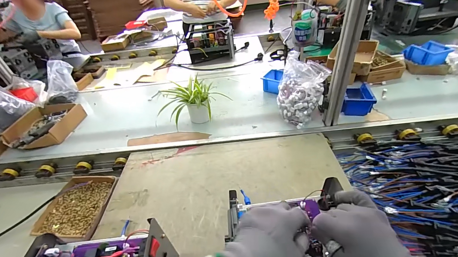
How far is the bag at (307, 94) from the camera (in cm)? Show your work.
Edges: (311, 60), (288, 122)
Physical size ~ 23.9 cm
Apparent size = sqrt((311 - 288)**2 + (122 - 60)**2) = 66 px
Focal length ~ 220 px
Distance from the camera = focal length * physical size / apparent size = 220 * 23.9 / 66 = 79.7 cm
